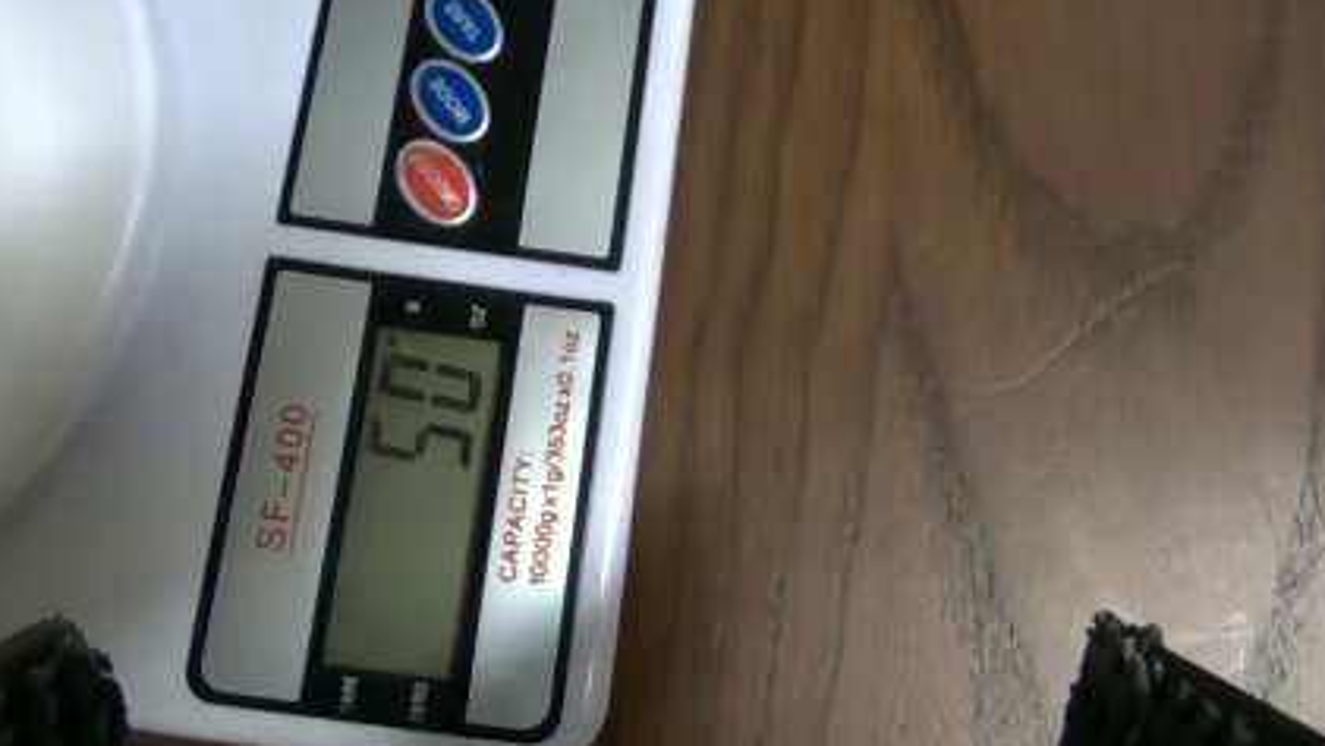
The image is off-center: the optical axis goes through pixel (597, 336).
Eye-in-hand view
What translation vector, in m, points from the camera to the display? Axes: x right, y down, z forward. (-0.027, 0.012, 0.160)
